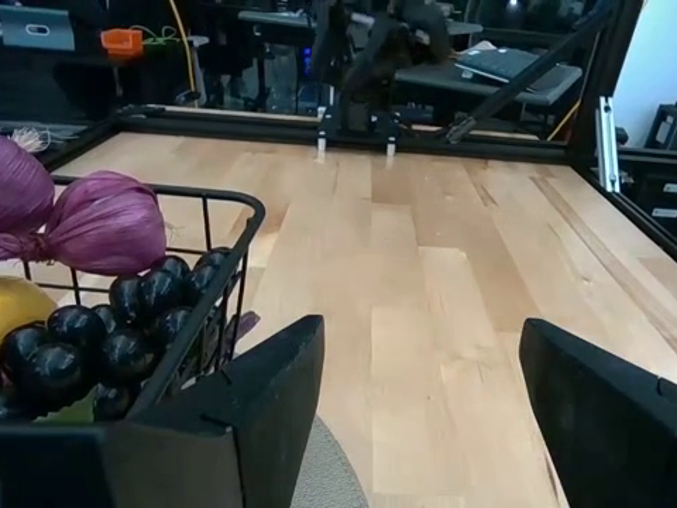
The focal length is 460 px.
Estimate how far from the lens the spot at pixel x=198, y=168 is. [cm]

Approximately 62.8 cm.

how much further back is the spot at pixel x=587, y=115 compared to the spot at pixel x=320, y=337
[cm]

Close to 62.2 cm.

Could you estimate how far the spot at pixel x=518, y=268 is from the camera in cm?

The camera is 43.0 cm from the spot at pixel x=518, y=268.

Please report the distance between the lens and the spot at pixel x=217, y=178. [cm]

59.9 cm from the camera.

